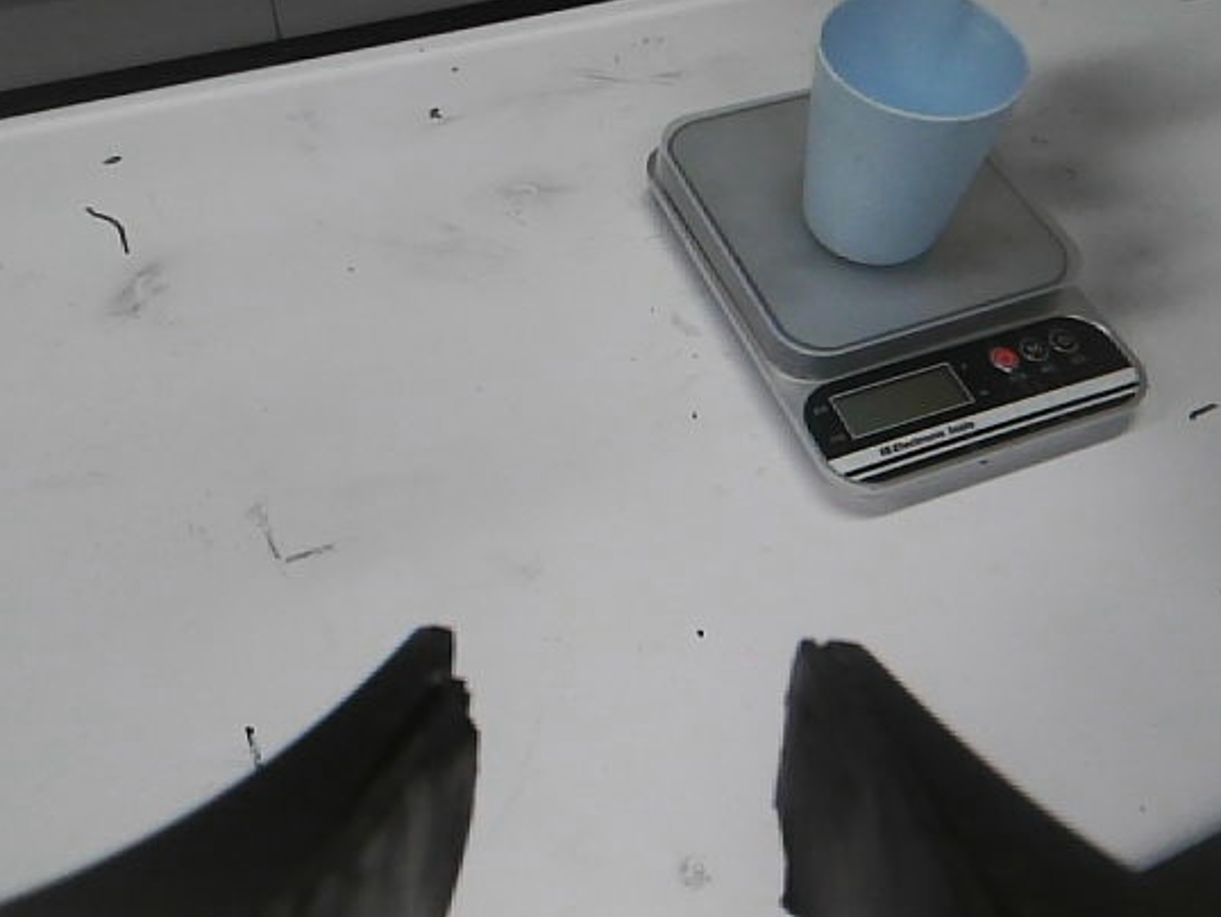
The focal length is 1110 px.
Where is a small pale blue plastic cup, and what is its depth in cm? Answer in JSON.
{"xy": [918, 85], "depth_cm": 43.7}
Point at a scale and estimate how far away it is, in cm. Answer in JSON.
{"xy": [938, 371], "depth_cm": 44.0}
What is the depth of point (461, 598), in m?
0.393
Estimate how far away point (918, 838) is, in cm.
8.6
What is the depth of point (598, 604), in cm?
39.6
